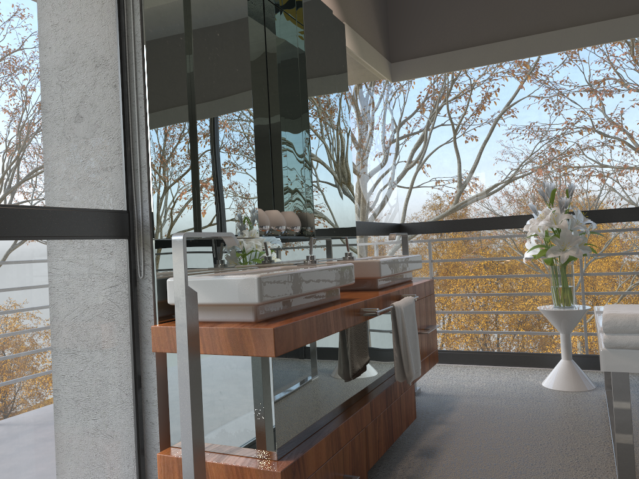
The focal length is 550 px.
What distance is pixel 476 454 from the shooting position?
2380 millimetres

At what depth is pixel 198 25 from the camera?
2.06 meters

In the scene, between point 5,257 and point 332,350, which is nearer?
point 332,350

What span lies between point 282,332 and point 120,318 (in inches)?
159

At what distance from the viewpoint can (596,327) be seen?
2.48 m

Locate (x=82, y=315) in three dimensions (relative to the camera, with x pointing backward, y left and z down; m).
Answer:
(-5.40, 2.31, 0.80)

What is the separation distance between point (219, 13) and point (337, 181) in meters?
1.23

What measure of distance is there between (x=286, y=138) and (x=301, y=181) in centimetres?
24

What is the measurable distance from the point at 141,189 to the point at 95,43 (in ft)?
15.6

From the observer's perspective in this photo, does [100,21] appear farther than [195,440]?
Yes

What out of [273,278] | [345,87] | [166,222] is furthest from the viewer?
[345,87]

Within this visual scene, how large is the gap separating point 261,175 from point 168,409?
1369mm

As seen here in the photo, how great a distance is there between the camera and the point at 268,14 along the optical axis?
2.98 meters

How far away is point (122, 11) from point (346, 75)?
1793mm

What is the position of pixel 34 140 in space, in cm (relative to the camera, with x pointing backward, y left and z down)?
(-337, 174, -57)

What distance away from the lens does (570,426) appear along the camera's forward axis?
2.67 m

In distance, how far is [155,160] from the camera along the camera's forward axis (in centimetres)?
184

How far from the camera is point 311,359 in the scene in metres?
1.86

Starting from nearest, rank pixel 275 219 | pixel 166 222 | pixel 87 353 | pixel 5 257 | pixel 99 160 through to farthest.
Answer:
pixel 166 222 → pixel 275 219 → pixel 87 353 → pixel 99 160 → pixel 5 257

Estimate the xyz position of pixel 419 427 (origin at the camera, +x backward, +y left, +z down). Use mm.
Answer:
(-2772, -502, 970)

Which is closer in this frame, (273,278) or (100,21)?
(273,278)

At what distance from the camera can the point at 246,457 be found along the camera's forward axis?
65.7 inches

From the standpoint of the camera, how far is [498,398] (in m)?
3.19
